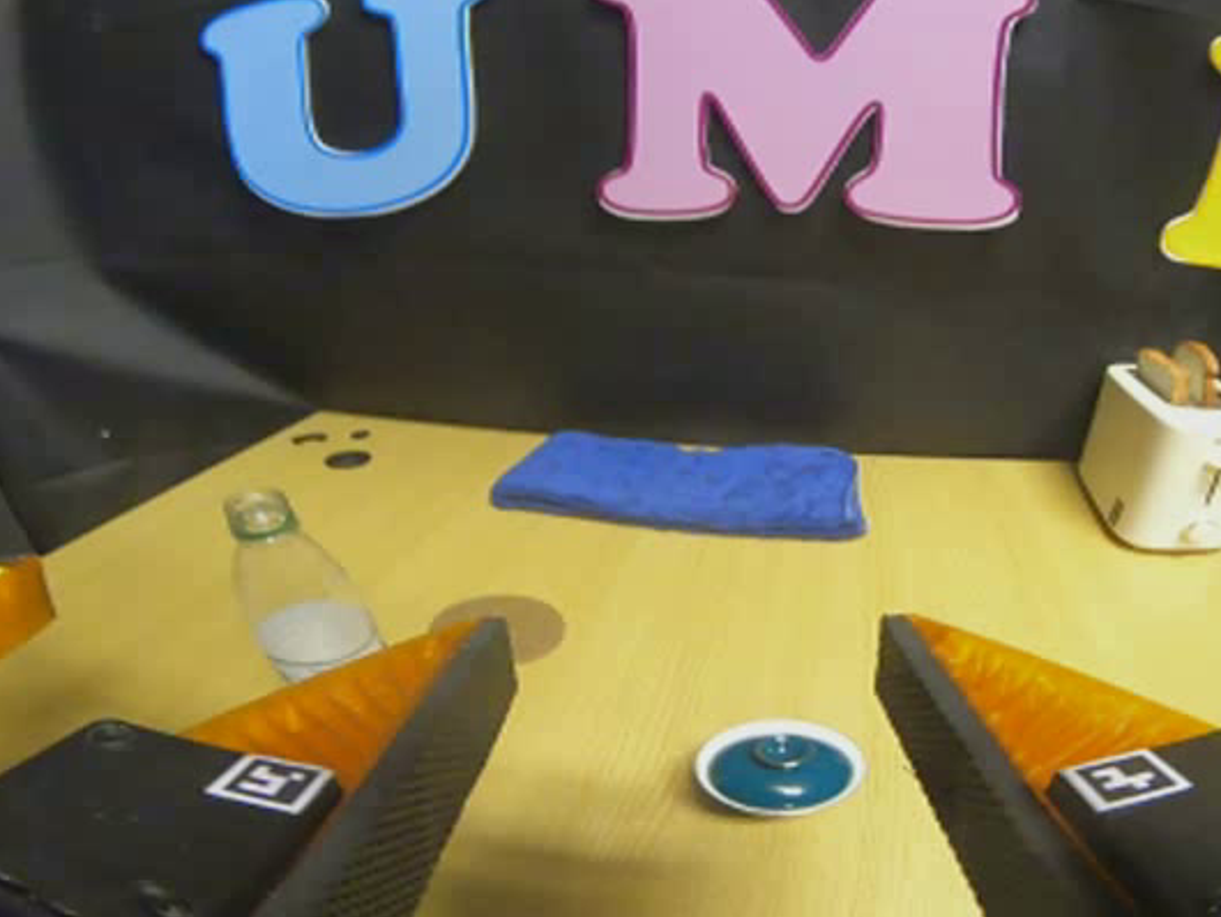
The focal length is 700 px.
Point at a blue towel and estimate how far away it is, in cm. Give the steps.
Position in the image: (768, 487)
Edge pixels: (508, 474), (858, 495)
Apparent span = sqrt((858 - 508)^2 + (495 - 474)^2) = 351 px
Real span ≈ 34.3 cm
Depth = focal length * real span / apparent span = 700 * 34.3 / 351 = 68.4 cm
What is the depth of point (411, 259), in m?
0.65
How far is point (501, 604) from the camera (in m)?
0.51
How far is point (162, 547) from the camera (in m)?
0.50
